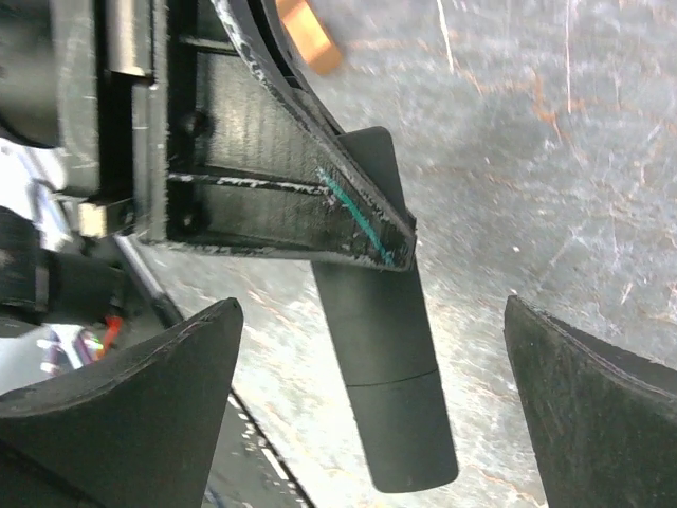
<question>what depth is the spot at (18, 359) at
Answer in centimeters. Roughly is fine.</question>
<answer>51</answer>
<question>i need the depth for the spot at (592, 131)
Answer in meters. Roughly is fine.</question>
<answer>0.26</answer>
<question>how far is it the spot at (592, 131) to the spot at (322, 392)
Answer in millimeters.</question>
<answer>246</answer>
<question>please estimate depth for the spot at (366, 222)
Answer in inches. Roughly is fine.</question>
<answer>6</answer>
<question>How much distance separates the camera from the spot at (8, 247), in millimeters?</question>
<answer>347</answer>
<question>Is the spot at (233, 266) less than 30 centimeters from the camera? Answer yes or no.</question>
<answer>no</answer>
